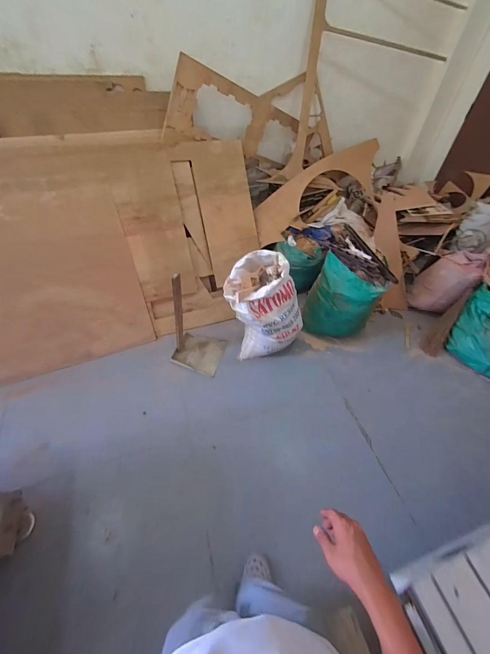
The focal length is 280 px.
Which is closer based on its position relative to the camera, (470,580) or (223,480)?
(470,580)

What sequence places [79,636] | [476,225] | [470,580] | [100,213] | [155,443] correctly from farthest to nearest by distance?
[476,225], [100,213], [155,443], [79,636], [470,580]

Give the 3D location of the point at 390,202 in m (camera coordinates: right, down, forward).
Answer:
(1.010, -0.863, 1.885)

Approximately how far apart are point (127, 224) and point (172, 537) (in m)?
1.725

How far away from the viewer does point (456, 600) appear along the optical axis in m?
0.613

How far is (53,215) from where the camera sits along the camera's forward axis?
68.29 inches

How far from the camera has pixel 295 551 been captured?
3.866 feet

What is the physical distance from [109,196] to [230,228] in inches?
30.83

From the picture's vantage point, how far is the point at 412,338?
1987 millimetres

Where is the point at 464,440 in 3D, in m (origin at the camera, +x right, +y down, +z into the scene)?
(1.311, 0.672, 1.682)

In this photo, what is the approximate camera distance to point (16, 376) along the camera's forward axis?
1860 mm

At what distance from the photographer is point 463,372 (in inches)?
69.02

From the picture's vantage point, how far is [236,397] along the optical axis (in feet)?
5.710

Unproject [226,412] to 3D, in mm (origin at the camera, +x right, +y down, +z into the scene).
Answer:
(-97, 464, 1603)

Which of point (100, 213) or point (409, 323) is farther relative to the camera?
point (409, 323)

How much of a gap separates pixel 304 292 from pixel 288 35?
5.526 ft

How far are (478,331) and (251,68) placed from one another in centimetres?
233.4

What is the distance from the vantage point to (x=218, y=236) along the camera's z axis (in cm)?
199.0

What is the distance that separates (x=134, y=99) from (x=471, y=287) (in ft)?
8.383

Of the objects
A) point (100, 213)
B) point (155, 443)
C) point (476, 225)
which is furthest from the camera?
point (476, 225)

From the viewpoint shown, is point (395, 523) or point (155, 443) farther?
point (155, 443)

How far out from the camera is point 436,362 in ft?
5.826

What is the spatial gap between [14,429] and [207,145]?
2020 mm
